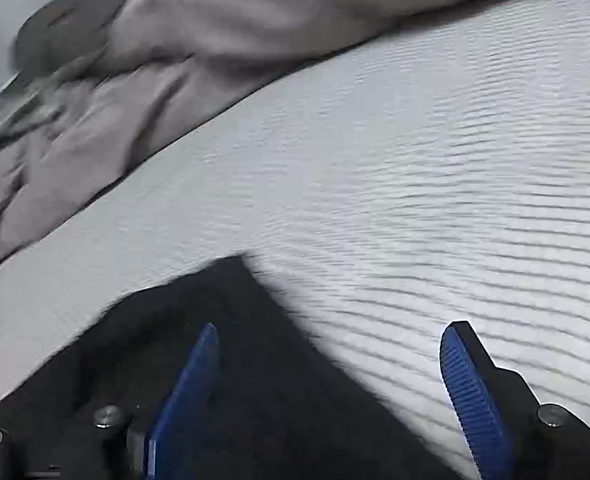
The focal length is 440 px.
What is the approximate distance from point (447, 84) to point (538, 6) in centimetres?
14.5

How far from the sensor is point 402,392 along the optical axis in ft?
0.607

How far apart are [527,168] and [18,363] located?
0.531 metres

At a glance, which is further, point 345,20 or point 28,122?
point 28,122

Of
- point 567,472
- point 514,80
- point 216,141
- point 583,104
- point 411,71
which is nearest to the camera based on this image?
point 567,472

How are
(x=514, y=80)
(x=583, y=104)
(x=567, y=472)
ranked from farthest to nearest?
(x=514, y=80) > (x=583, y=104) > (x=567, y=472)

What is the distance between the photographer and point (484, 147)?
25.9cm

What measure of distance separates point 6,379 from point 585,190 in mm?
578

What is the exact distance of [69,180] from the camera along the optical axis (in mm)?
571

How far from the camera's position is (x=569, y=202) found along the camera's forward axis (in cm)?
19.7

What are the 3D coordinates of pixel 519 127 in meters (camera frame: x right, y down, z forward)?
(0.146, -0.073, 0.252)

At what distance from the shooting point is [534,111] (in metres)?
0.254

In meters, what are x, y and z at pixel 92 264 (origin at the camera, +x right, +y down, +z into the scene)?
(-0.232, 0.030, 0.463)

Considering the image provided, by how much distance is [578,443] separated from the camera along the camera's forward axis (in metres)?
0.063

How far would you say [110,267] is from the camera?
43.5cm

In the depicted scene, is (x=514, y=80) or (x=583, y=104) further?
(x=514, y=80)

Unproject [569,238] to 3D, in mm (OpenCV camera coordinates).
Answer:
(134, 1, 185)

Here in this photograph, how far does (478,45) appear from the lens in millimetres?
346

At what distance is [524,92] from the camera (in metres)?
0.271

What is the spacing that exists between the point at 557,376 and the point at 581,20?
314mm

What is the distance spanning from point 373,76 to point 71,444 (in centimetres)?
40.9

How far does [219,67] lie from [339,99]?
19.9 cm

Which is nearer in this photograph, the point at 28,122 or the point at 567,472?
the point at 567,472
